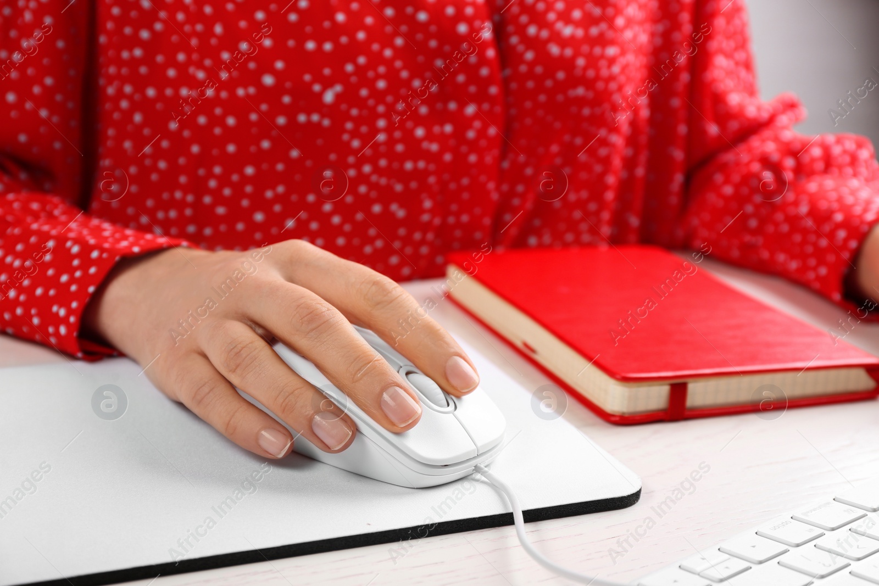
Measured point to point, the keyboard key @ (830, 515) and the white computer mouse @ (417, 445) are 12.5cm apart.
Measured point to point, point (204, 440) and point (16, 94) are 22.2cm apart.
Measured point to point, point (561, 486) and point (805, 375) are 12.6cm apart.
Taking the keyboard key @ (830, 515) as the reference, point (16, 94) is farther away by 16.2cm.
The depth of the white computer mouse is 31.2cm.
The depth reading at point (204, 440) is 33.8cm.
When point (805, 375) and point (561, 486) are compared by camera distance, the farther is point (805, 375).
